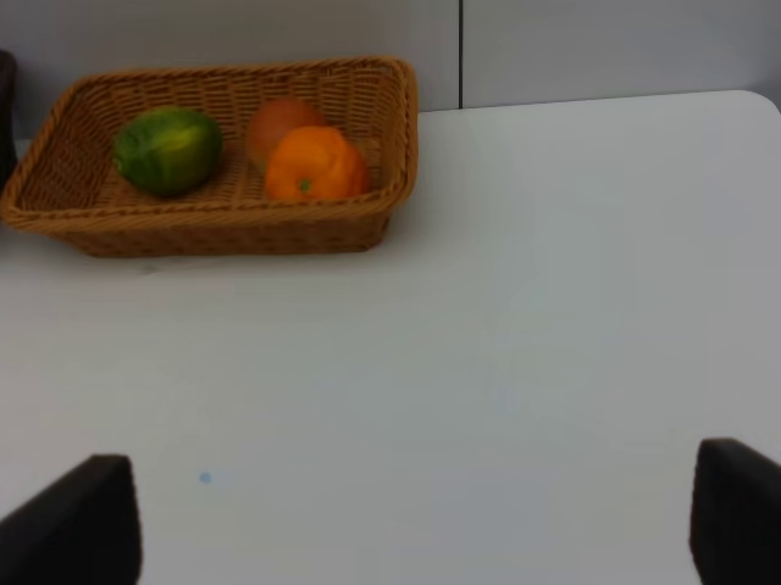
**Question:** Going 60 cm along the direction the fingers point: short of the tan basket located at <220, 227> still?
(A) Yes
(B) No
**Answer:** (B)

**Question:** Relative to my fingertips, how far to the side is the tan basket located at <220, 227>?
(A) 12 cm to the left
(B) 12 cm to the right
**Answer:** (A)

